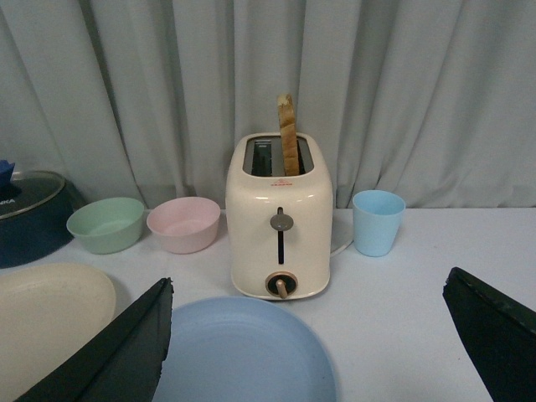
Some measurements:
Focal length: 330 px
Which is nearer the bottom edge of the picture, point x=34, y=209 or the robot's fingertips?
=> the robot's fingertips
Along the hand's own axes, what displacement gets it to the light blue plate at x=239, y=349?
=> 0.042 meters left / 0.259 meters down / 0.166 meters forward
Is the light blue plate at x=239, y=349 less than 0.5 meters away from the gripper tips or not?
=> yes
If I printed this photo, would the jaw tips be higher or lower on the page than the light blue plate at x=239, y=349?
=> higher
